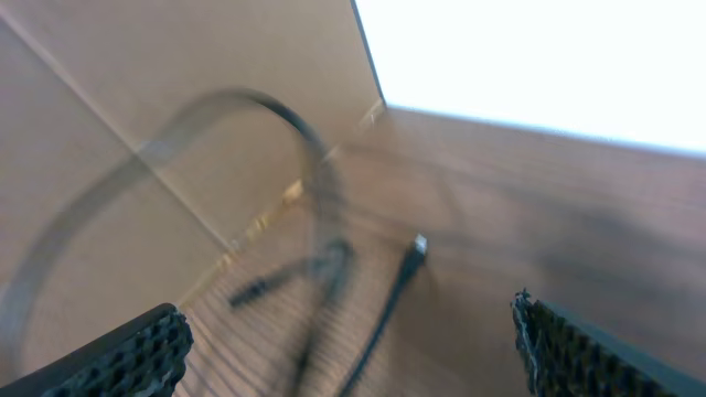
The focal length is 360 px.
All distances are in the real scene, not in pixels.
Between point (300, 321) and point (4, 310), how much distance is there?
0.548ft

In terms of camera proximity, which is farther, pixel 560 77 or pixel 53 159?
pixel 560 77

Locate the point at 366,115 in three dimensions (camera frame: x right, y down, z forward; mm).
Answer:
(12, -88, 379)

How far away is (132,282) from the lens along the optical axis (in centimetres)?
24.8

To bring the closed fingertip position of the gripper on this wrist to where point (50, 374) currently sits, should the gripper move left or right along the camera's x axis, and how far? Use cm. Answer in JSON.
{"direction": "left", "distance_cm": 5.0}

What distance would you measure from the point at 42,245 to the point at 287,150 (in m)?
0.179

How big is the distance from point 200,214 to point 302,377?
142 mm

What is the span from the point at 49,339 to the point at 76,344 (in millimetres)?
17

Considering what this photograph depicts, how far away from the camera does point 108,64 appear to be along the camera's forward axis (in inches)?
7.99

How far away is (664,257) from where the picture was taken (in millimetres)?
200

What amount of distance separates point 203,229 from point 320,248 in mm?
92

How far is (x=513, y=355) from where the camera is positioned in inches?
7.47

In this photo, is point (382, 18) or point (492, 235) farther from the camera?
point (382, 18)

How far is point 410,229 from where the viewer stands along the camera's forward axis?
0.269 metres

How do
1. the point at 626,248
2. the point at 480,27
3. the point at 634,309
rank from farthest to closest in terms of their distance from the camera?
the point at 480,27, the point at 626,248, the point at 634,309

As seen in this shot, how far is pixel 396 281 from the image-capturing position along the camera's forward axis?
0.242m

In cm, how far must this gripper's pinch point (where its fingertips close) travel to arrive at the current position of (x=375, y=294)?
14.8

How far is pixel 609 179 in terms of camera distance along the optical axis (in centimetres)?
24.6

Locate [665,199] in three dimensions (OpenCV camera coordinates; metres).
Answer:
(0.196, 0.000, 0.224)

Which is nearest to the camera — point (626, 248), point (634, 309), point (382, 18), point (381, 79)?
point (634, 309)

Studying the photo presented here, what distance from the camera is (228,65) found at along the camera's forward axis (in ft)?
0.840

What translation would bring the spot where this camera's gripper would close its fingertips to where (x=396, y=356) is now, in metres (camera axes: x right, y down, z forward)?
(0.025, 0.058, 0.113)

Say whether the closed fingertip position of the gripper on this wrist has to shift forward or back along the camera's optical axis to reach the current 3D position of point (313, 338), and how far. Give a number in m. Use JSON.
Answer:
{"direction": "forward", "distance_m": 0.137}

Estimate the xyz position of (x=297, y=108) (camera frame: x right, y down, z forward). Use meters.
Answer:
(-0.051, -0.079, 0.313)

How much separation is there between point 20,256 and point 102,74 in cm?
11.2

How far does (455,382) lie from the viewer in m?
0.189
